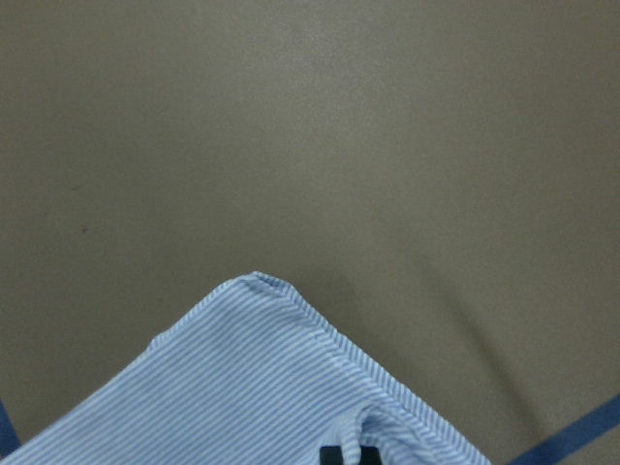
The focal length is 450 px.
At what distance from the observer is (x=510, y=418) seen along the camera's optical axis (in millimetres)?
181

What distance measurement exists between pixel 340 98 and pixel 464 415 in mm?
148

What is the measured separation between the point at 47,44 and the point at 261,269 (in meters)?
0.161

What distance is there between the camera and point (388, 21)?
0.704 feet

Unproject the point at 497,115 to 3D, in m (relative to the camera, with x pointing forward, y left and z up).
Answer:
(0.203, -0.084, 0.052)

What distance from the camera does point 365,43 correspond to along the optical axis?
21.4cm

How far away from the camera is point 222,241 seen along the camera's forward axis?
0.201 m

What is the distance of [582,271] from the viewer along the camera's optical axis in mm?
189

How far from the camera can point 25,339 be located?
200 mm

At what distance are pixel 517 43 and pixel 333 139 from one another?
98 mm

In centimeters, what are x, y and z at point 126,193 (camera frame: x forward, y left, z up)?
(20.7, 8.5, 1.7)

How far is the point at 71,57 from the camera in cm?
22.4

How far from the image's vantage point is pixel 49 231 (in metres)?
0.208

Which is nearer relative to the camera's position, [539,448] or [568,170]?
[539,448]

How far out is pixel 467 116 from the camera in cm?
20.3

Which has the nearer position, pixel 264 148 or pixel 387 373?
pixel 387 373

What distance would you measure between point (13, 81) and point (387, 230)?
0.654 ft

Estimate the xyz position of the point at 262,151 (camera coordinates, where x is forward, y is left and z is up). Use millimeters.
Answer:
(207, 23, 37)

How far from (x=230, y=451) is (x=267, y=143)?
13.4cm

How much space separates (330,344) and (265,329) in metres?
0.028
